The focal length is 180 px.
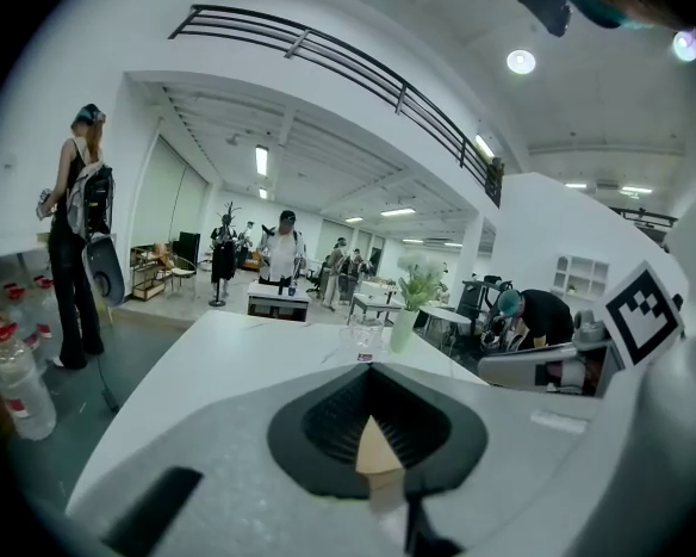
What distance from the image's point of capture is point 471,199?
2548 mm

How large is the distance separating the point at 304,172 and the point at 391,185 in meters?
1.879

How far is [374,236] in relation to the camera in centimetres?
487.5

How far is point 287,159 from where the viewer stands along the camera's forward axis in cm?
301.6

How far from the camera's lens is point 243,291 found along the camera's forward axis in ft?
11.510

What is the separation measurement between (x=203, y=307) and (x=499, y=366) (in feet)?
10.778

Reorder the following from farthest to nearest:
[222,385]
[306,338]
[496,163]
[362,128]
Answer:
[496,163], [362,128], [306,338], [222,385]

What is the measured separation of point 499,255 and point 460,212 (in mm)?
1265

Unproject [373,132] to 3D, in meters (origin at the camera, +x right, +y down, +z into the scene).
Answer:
(0.257, -1.640, 1.681)

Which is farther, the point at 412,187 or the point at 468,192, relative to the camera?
the point at 412,187

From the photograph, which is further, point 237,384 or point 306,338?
point 306,338

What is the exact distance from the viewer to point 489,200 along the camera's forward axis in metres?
2.803

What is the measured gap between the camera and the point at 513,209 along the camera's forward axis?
2.683 m

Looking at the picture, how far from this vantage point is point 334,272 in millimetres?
3652

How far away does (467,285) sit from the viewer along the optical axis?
2.407 meters

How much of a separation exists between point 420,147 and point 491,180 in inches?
95.00

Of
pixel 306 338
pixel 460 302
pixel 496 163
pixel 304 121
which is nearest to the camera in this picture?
pixel 306 338

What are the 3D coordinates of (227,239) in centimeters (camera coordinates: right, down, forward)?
(-197.7, -63.1, 264.3)

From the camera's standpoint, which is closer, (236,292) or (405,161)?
(405,161)

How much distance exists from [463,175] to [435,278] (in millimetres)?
3051

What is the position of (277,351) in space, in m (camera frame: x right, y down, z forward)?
(-0.157, 0.159, 0.371)

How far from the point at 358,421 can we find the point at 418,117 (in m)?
3.279

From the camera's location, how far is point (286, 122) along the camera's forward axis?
1.804 m
